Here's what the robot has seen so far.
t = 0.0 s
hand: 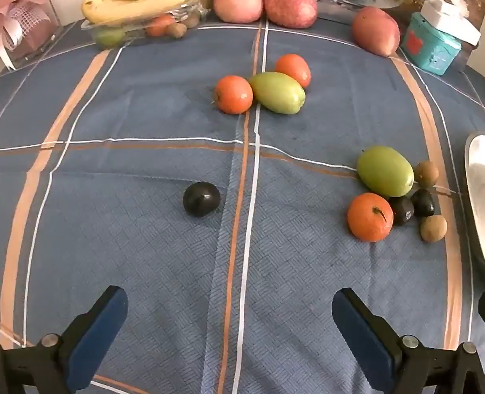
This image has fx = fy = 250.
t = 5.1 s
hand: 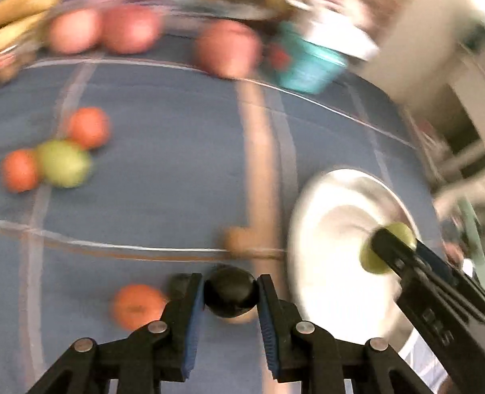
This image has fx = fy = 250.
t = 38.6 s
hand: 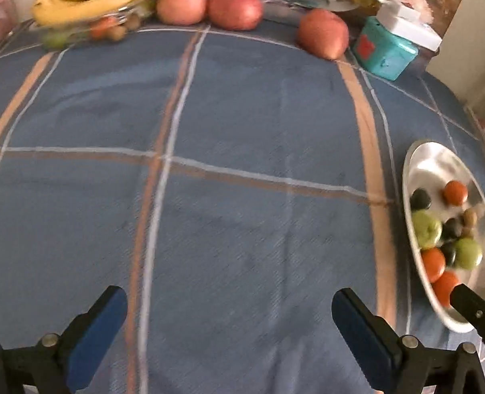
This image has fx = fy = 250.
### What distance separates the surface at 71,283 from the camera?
14.5 centimeters

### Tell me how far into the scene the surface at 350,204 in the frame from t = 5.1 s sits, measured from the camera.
28.5 centimeters

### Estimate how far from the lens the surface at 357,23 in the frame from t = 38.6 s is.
32.2 centimeters

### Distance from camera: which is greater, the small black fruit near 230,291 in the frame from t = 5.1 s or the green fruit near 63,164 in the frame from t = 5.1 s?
the green fruit

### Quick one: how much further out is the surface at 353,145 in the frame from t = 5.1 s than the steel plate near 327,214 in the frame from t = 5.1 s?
7.7 centimeters

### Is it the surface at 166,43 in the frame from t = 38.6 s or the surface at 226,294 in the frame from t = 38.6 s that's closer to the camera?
the surface at 226,294 in the frame from t = 38.6 s

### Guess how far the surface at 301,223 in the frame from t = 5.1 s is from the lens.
20.8 centimeters

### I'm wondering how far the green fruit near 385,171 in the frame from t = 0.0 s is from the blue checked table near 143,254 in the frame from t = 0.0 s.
19.5 centimeters

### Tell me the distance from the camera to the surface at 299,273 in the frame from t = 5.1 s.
18.9 centimeters

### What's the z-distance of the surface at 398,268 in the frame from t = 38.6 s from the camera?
19.9 centimeters

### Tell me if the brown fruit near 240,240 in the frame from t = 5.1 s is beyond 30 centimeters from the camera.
no

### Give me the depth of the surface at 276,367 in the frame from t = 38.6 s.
14.9 centimeters

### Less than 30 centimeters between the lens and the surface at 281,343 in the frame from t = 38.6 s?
yes

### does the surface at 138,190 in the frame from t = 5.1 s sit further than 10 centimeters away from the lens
yes

